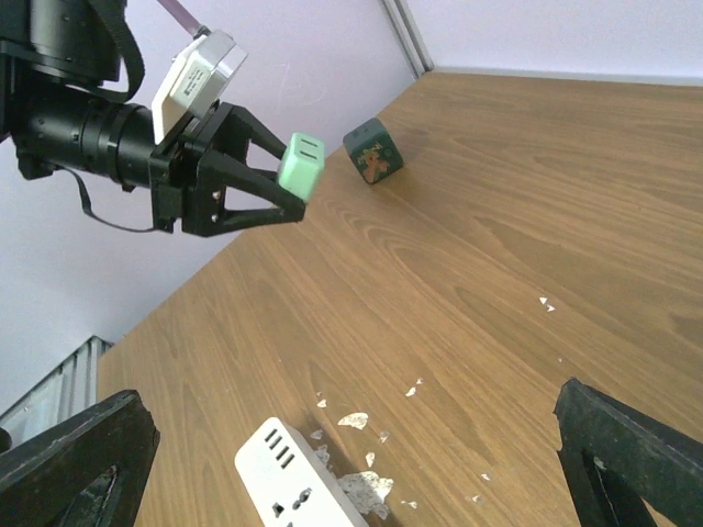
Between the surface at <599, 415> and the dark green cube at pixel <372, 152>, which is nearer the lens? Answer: Pretty sure it's the surface at <599, 415>.
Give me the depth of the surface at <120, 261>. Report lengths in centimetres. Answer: That's 66.6 centimetres.
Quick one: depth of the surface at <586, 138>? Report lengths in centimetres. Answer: About 41.9 centimetres.
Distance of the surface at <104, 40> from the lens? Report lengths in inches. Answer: The depth is 10.9 inches.
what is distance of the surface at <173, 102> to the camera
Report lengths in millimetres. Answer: Estimated at 260 millimetres.
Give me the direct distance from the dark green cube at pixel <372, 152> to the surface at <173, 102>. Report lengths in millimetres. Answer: Estimated: 309 millimetres.
